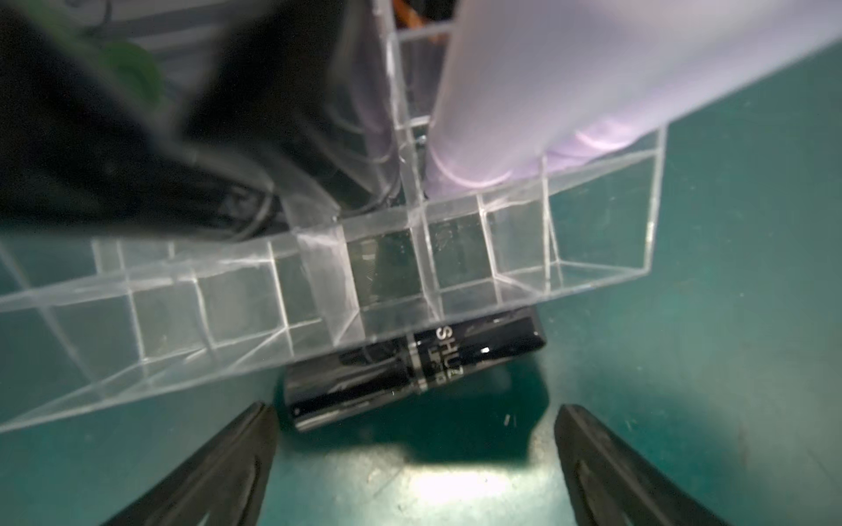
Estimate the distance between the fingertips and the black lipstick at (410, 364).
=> 24 mm
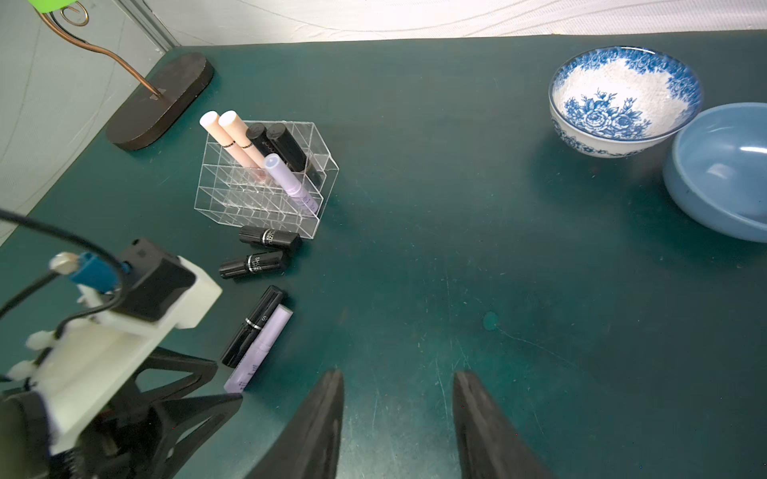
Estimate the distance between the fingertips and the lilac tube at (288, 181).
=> 232 mm
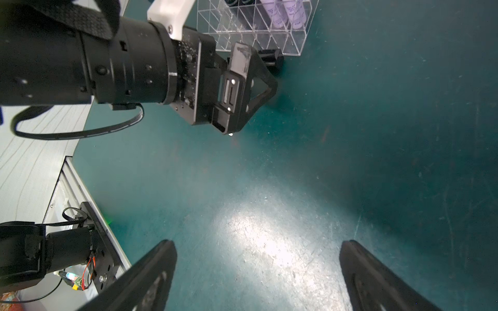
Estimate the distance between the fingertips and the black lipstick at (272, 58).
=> 192 mm
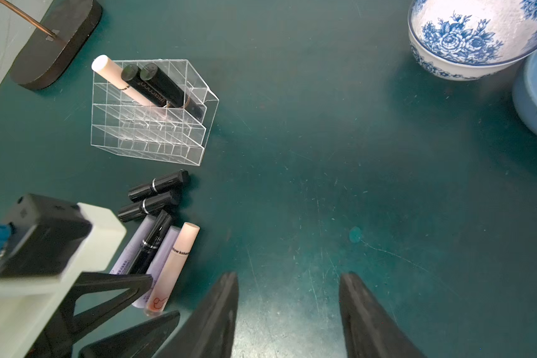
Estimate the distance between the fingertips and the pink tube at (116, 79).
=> 262 mm
